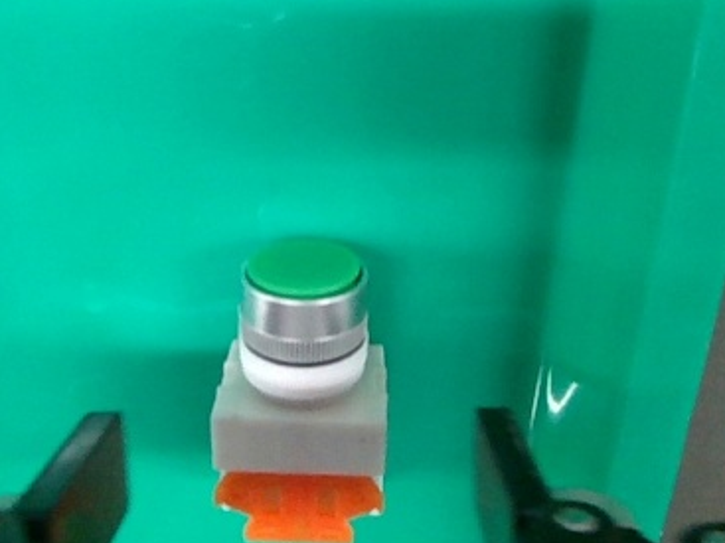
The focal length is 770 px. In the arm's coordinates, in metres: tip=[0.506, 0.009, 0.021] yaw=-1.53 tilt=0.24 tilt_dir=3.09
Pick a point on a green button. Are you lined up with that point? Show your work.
Green button: pixel (299, 374)
Going straight down, the gripper lands at: (301, 473)
Error right in the picture ≈ 0.001 m
Error up in the picture ≈ 0.026 m
Picture right, in the arm's axes = (cos(yaw), sin(yaw)) = (cos(-1.53), sin(-1.53)) = (0.041, -0.999)
Picture up, in the arm's axes = (-sin(yaw), cos(yaw)) = (0.999, 0.041)
Move = error right · picture right + error up · picture up = 0.001 · (0.041, -0.999) + 0.026 · (0.999, 0.041) = (0.026, 0.000) m
New position = tip + move = (0.506, 0.009) + (0.026, 0.000) = (0.532, 0.009) m
Distance to move = √(0.026² + 0.000²) = 0.026 m
Lined up (within 0.02 m)? 0.026 ≥ 0.02, so no
